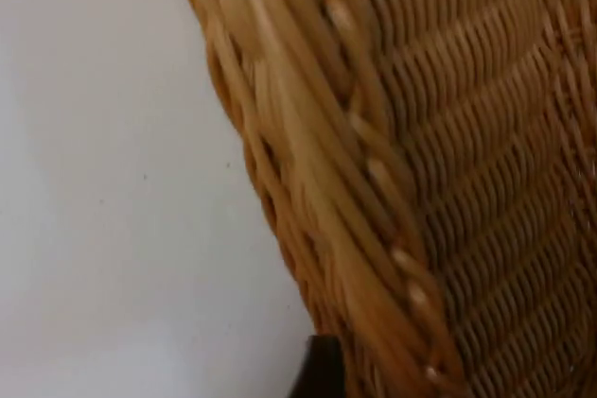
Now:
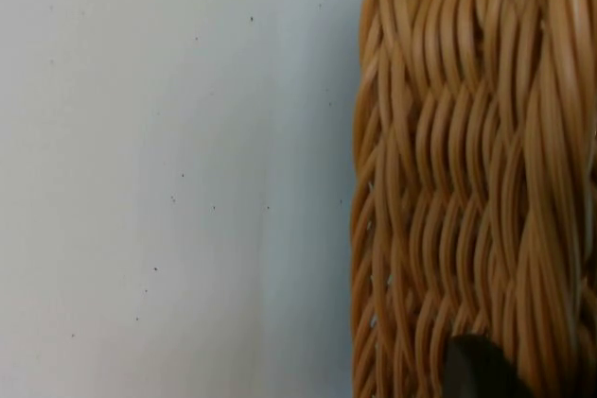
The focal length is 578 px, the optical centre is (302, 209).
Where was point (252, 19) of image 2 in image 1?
out of view
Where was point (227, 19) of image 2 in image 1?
out of view
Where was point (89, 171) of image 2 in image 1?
out of view
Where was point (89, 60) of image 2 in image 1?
out of view
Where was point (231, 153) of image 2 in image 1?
out of view
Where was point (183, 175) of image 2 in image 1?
out of view
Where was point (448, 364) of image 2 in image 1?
on the gripper
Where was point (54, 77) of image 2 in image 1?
out of view
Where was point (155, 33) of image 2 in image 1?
out of view
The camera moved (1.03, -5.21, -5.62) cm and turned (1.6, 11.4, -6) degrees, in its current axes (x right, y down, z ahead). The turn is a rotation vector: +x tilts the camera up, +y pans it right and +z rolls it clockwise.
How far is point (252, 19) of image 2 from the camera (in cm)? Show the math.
In image 1: out of view, so can't triangulate
Depth ≈ 21.2 cm
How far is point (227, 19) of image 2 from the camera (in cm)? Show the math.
In image 1: out of view, so can't triangulate
Depth ≈ 21.4 cm
